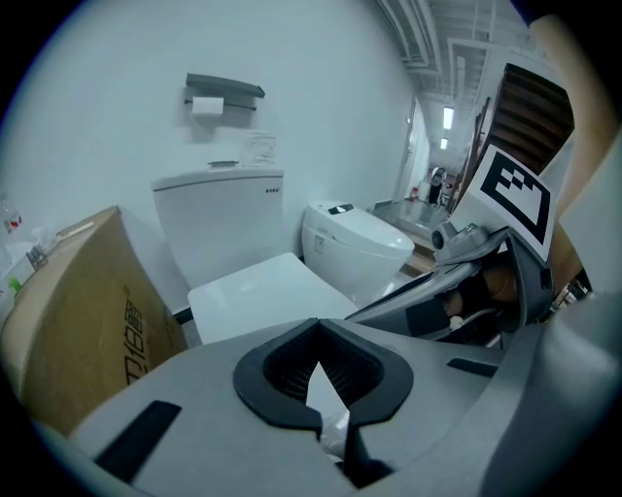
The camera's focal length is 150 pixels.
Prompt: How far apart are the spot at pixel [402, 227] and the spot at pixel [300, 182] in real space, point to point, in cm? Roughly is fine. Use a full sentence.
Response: The Euclidean distance from the spot at pixel [402, 227] to the spot at pixel [300, 182] measures 150 cm.

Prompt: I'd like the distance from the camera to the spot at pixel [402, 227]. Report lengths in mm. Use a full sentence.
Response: The spot at pixel [402, 227] sits 1716 mm from the camera.

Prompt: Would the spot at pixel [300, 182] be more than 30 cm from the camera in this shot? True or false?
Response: True

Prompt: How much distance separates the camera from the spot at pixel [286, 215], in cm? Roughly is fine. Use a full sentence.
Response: From the viewpoint of this photo, the spot at pixel [286, 215] is 86 cm away.

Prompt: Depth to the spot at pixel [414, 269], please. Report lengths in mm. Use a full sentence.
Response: The camera sees the spot at pixel [414, 269] at a depth of 1186 mm.

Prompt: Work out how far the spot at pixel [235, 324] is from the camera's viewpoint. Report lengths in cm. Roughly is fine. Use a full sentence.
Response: The camera is separated from the spot at pixel [235, 324] by 28 cm.

